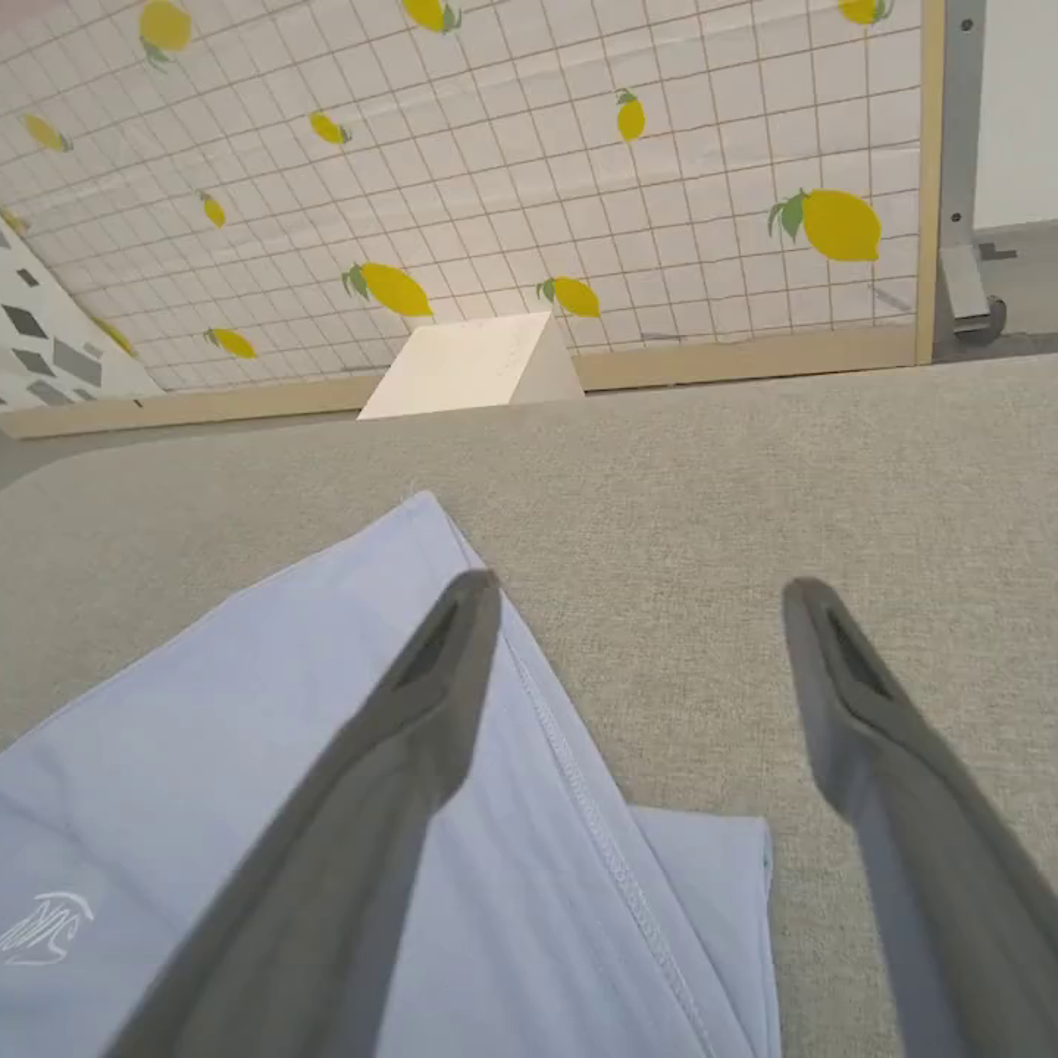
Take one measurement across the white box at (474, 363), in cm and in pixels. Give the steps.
Physical size ≈ 25.1 cm
Endpoints: (387, 372), (570, 354)
Apparent size = sqrt((570 - 387)^2 + (372 - 354)^2) = 184 px
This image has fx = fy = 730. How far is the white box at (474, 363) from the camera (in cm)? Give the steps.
Distance = focal length * physical size / apparent size = 730 * 25.1 / 184 = 99.6 cm
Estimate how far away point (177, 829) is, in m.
0.31
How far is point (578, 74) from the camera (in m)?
0.74
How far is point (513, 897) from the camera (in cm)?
25.4
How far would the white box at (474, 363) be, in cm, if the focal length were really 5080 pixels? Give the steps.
Distance = focal length * physical size / apparent size = 5080 * 25.1 / 184 = 693.0 cm
